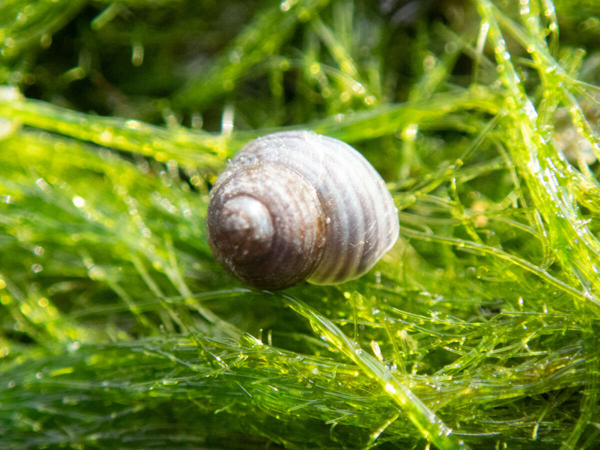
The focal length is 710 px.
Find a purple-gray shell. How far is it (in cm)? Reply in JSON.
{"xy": [300, 212], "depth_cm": 3.7}
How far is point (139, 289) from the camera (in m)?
0.05
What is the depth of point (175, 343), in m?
0.04
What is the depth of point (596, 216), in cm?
3.8
